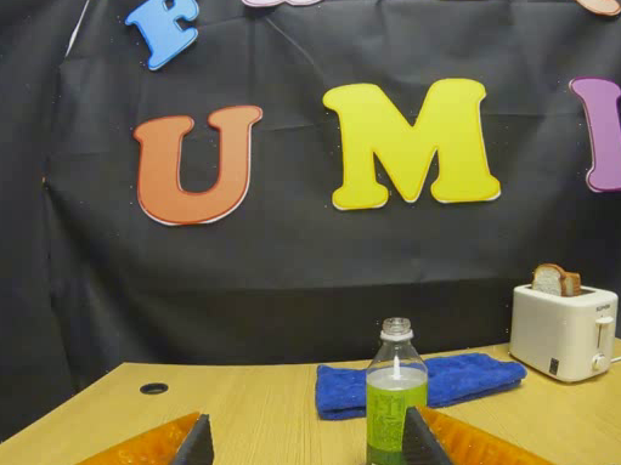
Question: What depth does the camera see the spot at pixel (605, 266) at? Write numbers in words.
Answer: Sixty-five centimetres

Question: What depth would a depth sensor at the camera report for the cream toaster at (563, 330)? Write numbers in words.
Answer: Forty-nine centimetres

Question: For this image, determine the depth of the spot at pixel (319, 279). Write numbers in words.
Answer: Seventy-one centimetres

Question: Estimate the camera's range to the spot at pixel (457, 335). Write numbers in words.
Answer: Seventy centimetres

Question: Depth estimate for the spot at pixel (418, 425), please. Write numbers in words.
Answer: Twelve centimetres

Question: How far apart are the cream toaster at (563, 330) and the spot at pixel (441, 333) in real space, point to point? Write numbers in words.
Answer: Twenty-six centimetres

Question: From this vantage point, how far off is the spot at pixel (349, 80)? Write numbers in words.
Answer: Seventy-four centimetres

